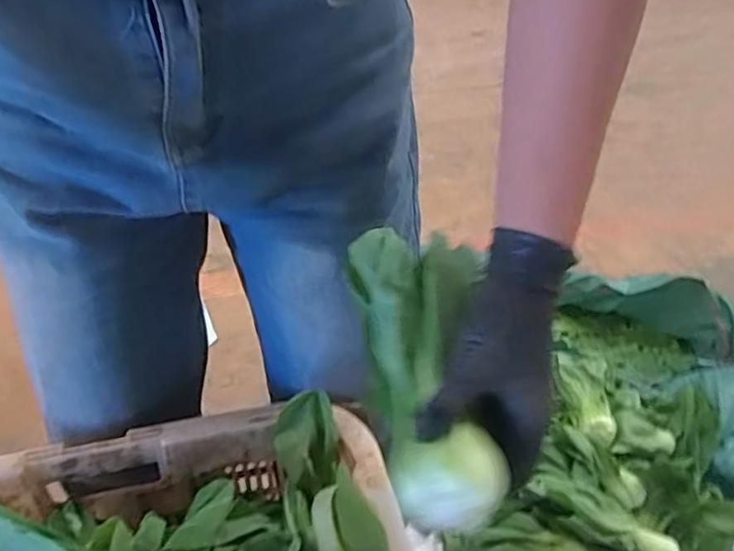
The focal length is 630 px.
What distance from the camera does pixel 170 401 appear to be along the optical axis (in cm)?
62.4

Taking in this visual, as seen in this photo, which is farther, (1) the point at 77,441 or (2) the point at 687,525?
(2) the point at 687,525

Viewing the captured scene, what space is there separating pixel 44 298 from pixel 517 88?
392mm

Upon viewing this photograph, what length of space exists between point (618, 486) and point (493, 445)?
725 mm

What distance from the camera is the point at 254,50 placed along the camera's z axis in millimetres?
390

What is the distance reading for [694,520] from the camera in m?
0.933

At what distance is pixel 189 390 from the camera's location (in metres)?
0.650

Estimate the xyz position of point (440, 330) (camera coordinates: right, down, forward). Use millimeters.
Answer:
(45, 34, 386)

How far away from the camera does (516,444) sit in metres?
0.348

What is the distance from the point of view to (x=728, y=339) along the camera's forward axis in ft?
4.052

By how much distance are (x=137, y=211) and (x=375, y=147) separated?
18.6 cm

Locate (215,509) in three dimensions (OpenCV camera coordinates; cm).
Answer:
(-12.2, 18.9, 50.8)

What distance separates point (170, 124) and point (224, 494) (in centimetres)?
29.9

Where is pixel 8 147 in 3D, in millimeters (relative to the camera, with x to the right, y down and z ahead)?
(-253, -90, 453)

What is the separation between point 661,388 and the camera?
1.175 meters

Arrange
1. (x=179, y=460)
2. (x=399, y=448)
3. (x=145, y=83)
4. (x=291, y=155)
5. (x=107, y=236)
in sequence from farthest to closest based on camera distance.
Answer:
(x=179, y=460), (x=107, y=236), (x=291, y=155), (x=145, y=83), (x=399, y=448)

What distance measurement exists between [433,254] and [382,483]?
0.719 feet

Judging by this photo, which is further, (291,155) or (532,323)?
(291,155)

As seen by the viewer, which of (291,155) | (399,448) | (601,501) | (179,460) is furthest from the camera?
(601,501)

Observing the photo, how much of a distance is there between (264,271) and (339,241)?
9.0cm

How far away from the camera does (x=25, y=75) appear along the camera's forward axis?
15.91 inches

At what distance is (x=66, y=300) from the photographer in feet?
1.650

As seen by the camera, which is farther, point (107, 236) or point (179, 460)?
point (179, 460)
